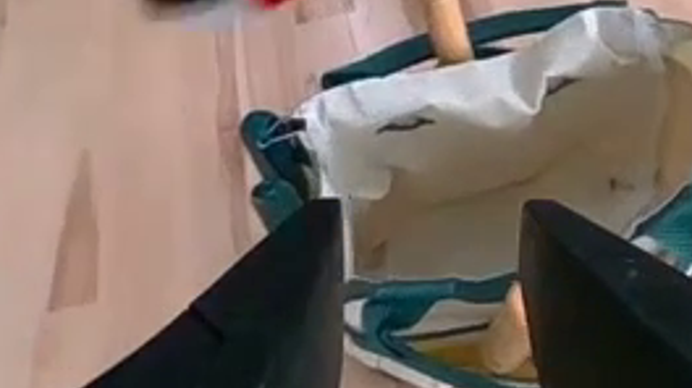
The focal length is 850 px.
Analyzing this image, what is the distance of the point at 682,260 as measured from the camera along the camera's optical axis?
305 millimetres

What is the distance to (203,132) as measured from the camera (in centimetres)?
55.5

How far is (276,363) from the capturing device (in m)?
0.067

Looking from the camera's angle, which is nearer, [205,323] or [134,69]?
[205,323]

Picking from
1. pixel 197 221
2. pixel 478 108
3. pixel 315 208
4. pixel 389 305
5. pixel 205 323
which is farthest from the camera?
pixel 197 221

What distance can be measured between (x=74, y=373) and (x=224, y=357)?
1.503 ft

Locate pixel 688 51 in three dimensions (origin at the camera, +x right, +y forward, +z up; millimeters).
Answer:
(146, 354, 61)

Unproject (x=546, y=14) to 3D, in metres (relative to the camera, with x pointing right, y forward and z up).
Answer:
(0.099, 0.407, 0.088)

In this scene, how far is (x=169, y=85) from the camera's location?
58.1 centimetres

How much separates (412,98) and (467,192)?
89mm

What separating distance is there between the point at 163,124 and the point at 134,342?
0.147 metres

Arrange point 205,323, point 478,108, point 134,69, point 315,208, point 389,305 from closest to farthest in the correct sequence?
point 205,323
point 315,208
point 389,305
point 478,108
point 134,69

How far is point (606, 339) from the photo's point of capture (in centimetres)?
8.1

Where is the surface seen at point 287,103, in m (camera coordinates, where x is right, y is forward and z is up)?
(-0.038, 0.553, 0.060)

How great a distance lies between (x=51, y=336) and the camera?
50.8 centimetres

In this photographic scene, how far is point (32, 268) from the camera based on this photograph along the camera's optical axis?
534 mm

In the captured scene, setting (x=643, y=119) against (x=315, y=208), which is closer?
(x=315, y=208)

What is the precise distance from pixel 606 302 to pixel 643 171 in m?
0.359

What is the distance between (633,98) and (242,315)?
34.4cm

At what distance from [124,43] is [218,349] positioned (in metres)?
0.573

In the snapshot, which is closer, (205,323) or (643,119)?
(205,323)

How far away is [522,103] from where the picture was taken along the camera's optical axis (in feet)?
1.255

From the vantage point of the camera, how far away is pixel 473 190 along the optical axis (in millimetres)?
446
